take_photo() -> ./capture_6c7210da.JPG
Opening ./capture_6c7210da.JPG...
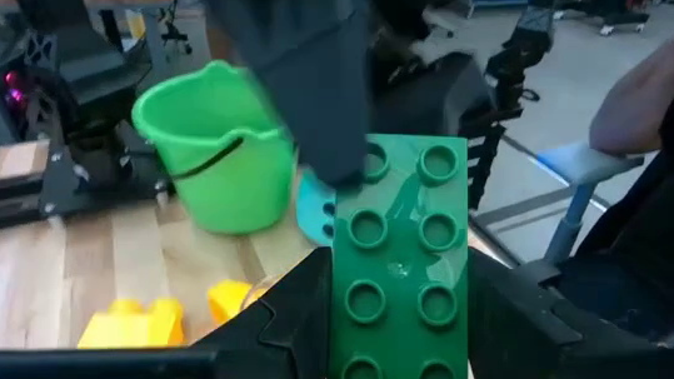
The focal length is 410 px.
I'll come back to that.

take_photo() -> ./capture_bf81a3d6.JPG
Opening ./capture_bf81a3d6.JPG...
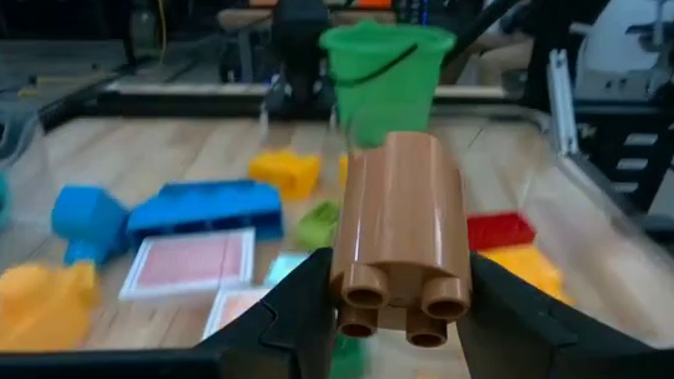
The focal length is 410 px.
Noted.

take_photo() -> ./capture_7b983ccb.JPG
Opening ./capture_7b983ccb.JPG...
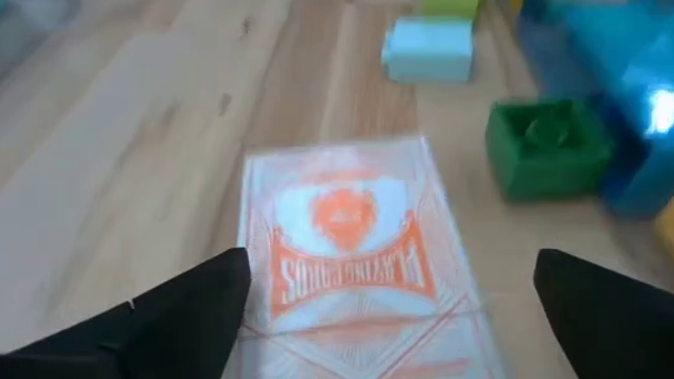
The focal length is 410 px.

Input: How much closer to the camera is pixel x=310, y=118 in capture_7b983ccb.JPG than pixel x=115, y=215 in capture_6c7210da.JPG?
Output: 0.9 ft
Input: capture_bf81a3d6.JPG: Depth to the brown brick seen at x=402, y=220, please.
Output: 0.3 ft
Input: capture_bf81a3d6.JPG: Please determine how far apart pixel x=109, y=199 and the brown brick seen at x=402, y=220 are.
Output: 1.1 ft
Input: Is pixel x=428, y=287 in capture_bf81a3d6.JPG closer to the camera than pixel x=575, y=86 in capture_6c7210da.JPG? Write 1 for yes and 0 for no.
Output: 1
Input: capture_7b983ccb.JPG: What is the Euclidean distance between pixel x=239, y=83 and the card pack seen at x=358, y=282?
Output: 0.5 ft
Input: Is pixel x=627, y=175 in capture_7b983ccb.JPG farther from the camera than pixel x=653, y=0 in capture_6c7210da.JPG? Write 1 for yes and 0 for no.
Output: 0
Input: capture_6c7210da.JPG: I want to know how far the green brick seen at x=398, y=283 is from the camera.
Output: 0.3 ft
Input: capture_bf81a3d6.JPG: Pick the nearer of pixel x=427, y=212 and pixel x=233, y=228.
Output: pixel x=427, y=212
